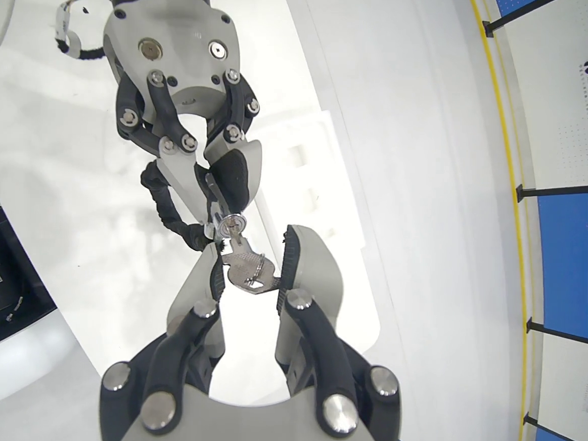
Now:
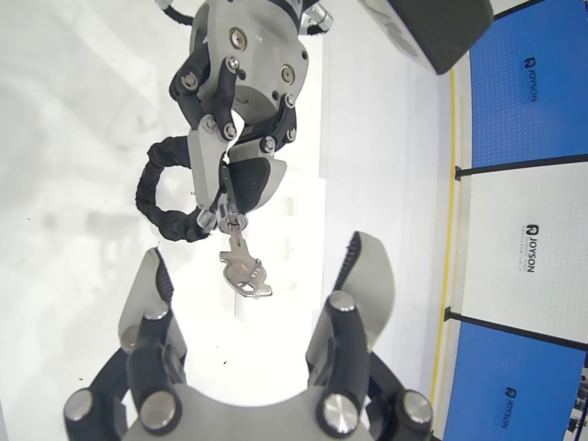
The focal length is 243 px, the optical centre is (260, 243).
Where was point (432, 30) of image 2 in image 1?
out of view
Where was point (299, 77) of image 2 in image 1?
[231, 44]
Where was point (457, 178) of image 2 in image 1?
[489, 34]
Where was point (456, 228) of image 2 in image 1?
[505, 94]
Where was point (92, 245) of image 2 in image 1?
[138, 267]
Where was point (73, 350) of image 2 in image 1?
hidden
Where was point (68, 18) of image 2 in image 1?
[18, 77]
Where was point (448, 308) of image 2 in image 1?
[519, 187]
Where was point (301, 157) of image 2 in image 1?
[292, 98]
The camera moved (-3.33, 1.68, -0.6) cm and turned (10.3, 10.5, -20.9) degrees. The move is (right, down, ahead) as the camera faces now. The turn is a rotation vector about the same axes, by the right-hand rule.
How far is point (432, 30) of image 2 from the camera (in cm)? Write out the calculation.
Same point in image 1: out of view, so can't triangulate
Depth: about 9.0 cm
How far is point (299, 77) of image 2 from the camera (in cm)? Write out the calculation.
Same point in image 1: (231, 44)
Lens distortion: too large to triangulate
Depth: about 16.5 cm
